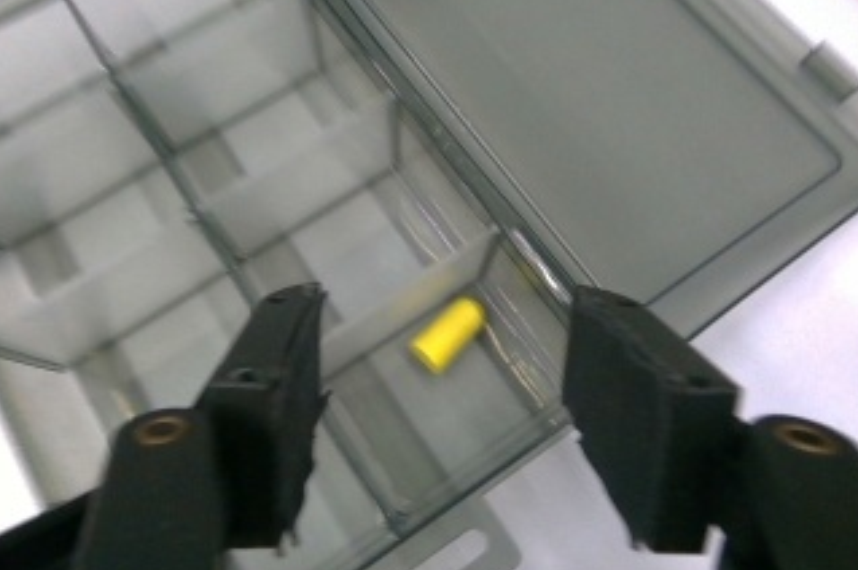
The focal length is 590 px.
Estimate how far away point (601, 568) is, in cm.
16.5
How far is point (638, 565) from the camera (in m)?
0.165
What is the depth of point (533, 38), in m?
0.211
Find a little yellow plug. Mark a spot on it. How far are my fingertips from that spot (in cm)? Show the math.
Where the fingertips would meet: pixel (432, 318), depth: about 11.2 cm
Little yellow plug: pixel (445, 337), depth: about 17.3 cm
Ahead = object depth - fingertip depth = 17.3 - 11.2 = 6.1 cm
Right of the fingertips: about 0.8 cm
Down from the fingertips: about 0.9 cm
Total distance = sqrt(ahead^2 + right^2 + down^2) = sqrt(6.1^2 + 0.8^2 + 0.9^2) = 6.2 cm
